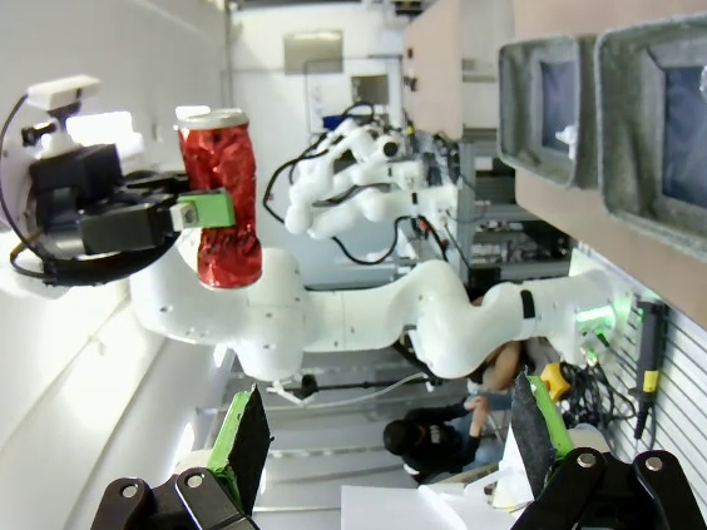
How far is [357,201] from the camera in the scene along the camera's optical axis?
189.8 cm

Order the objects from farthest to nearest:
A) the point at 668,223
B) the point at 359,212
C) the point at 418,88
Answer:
the point at 418,88 → the point at 359,212 → the point at 668,223

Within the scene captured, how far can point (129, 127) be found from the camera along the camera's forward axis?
108.44 inches

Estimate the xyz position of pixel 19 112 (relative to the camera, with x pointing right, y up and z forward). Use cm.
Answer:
(-150.8, 69.9, 159.7)

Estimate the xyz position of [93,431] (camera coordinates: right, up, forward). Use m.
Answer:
(-1.319, -0.830, 1.953)

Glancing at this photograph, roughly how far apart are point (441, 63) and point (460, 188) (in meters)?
0.546

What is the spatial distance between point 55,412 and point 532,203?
6.675 ft

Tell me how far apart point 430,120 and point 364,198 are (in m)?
0.535

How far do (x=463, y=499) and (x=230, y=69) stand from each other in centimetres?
576.3

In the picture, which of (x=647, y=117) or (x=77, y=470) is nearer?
(x=647, y=117)

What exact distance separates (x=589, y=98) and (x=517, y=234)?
1.810 metres

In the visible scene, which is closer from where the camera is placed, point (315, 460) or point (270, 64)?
point (315, 460)

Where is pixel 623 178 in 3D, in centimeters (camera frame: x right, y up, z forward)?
(32.0, 10.5, 47.4)

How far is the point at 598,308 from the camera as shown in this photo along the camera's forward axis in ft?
2.626

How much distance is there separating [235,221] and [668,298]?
0.498m

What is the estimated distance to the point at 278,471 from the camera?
388.4 cm

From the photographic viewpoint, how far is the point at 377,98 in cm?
564.6

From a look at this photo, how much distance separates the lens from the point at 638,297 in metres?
0.717

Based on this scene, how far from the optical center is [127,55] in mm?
2709

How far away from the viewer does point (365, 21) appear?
536.9 cm

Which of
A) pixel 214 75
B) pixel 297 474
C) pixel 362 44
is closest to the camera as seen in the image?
pixel 297 474

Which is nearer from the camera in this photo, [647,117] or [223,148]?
[223,148]

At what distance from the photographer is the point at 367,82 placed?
18.348 feet
